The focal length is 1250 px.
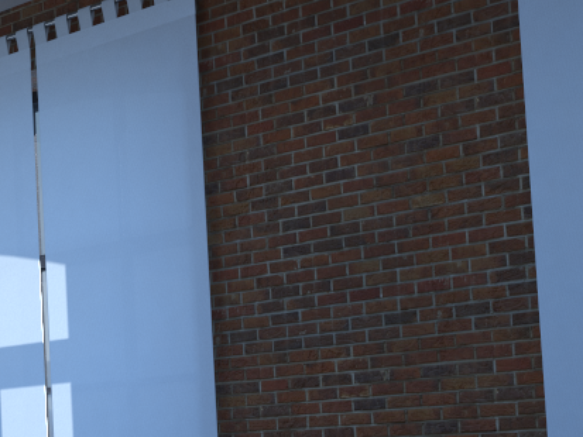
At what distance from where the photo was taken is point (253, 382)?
6.33m

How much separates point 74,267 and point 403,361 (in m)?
2.19

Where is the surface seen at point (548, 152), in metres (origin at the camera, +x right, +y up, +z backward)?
(1.10, 0.27, -5.43)

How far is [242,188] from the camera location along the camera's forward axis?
6509 millimetres

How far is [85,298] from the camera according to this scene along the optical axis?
7.00 metres

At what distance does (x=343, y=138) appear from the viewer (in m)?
6.17

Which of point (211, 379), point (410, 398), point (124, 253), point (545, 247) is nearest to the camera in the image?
point (545, 247)

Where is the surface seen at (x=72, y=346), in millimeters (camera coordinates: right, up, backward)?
(-1237, -720, -7016)

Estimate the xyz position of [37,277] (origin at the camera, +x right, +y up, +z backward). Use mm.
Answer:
(-1474, -340, -7242)

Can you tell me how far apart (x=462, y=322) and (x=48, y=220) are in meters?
2.72

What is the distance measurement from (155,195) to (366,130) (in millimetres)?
1306

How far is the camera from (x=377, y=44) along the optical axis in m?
6.11

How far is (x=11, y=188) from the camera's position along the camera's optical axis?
7.45 metres

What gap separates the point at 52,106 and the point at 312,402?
2.45 metres

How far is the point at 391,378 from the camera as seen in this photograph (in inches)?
230

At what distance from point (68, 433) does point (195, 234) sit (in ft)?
4.66

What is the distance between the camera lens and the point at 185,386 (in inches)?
256

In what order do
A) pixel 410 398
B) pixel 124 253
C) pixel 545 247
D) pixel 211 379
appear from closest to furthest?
pixel 545 247 → pixel 410 398 → pixel 211 379 → pixel 124 253

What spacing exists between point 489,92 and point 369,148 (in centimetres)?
66

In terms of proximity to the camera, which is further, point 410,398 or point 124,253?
point 124,253

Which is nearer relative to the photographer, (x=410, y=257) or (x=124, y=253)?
(x=410, y=257)

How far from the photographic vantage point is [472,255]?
5677 mm
